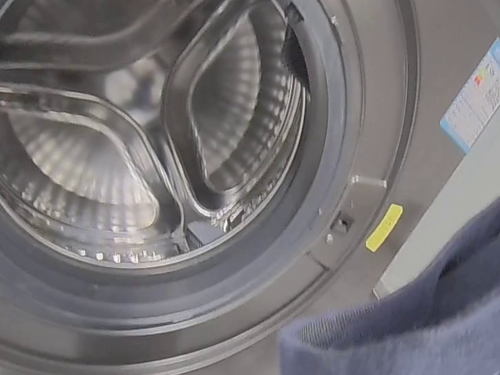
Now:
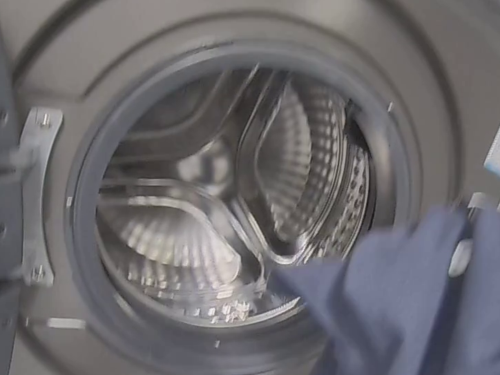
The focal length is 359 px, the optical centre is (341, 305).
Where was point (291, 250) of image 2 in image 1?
[217, 203]
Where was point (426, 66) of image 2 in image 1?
out of view
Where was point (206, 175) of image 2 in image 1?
[137, 101]
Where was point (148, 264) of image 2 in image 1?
[49, 188]
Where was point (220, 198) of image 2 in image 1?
[146, 128]
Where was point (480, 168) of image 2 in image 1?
[434, 126]
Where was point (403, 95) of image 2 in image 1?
[357, 15]
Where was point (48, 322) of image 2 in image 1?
out of view
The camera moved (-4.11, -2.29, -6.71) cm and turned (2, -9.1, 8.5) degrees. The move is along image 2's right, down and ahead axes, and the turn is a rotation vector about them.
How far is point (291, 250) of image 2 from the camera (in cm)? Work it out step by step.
Match in image 1: (217, 203)
Lens distortion: too large to triangulate
Depth ≈ 66.9 cm
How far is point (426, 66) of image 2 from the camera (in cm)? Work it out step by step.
Match in image 1: out of view, so can't triangulate
Depth ≈ 29.2 cm
